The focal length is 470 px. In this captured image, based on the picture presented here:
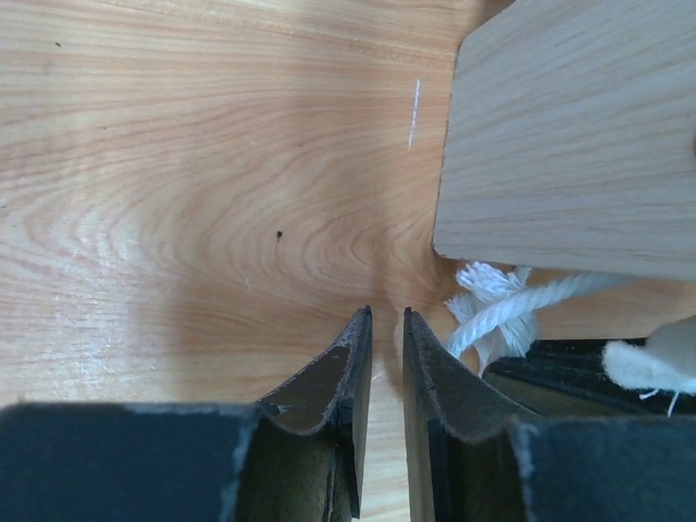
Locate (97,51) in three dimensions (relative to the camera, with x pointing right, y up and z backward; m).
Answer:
(-0.065, 0.054, -0.128)

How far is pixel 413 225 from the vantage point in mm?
158

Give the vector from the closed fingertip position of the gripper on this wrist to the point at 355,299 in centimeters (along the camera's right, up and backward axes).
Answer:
(-1.0, 0.6, -0.4)

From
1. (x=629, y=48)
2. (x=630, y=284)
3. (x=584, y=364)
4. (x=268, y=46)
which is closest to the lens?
(x=629, y=48)

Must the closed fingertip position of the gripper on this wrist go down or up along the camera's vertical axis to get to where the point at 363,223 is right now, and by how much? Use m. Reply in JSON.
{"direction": "up", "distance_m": 0.031}

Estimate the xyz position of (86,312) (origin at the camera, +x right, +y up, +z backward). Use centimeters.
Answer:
(-6.8, -1.4, -13.0)

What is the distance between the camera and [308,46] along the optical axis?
144 millimetres

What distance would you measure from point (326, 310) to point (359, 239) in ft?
0.081

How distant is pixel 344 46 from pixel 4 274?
0.112 m

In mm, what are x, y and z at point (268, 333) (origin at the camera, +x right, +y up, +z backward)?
(-24, -22, -144)

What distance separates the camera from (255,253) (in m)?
0.142

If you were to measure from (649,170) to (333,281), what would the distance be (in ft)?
0.306

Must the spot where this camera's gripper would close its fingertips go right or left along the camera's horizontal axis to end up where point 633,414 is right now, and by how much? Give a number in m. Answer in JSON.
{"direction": "right", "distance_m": 0.053}

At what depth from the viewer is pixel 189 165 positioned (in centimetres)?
13.6

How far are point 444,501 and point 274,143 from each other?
11.3cm

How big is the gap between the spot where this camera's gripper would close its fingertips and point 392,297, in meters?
0.010

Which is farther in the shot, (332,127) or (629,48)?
(332,127)

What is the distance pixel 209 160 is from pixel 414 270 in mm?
73

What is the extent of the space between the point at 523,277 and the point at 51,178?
0.428 ft

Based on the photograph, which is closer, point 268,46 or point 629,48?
point 629,48

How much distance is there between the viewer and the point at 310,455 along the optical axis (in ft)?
0.149

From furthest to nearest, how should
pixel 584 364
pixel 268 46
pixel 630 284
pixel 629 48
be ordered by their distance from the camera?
pixel 630 284, pixel 268 46, pixel 584 364, pixel 629 48

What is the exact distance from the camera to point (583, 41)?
10.5cm

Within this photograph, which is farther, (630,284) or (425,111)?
(630,284)

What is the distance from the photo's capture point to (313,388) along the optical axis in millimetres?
86

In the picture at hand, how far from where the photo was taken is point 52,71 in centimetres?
12.5

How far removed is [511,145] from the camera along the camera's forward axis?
12.6cm
